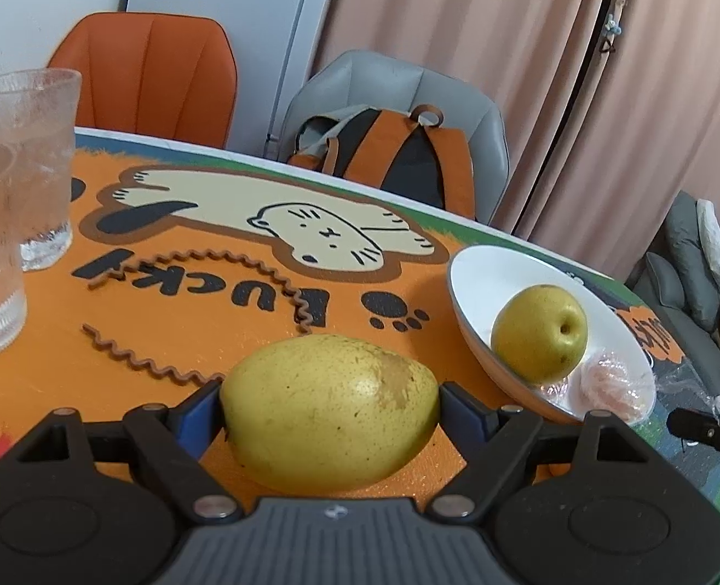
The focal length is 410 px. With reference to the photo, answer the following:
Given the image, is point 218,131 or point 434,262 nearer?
point 434,262

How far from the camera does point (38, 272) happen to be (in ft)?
0.702

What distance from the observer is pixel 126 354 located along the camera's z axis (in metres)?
0.192

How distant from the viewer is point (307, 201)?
418 millimetres

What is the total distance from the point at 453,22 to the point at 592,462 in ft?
5.122

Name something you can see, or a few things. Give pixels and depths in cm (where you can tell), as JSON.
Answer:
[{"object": "white plate", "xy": [481, 275], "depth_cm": 33.9}, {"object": "orange cat mat", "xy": [174, 320], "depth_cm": 22.9}, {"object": "big yellow pear", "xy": [328, 390], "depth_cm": 11.4}, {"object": "wavy brown cord", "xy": [251, 264]}]

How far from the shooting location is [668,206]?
164.0cm

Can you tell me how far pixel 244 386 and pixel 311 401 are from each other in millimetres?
22

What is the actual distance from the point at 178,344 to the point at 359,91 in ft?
2.446

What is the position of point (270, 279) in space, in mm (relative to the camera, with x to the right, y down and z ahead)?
(-65, -10, 292)

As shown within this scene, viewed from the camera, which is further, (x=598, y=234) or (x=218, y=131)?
(x=598, y=234)

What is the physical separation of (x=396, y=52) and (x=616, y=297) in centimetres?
122.0

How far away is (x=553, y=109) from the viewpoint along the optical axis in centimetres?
136.6

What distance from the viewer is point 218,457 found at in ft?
0.537

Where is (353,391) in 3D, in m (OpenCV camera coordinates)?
(-0.002, 0.029, 0.116)

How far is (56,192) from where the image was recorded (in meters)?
0.201

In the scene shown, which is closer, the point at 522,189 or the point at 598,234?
the point at 522,189

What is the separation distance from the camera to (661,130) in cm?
138.8
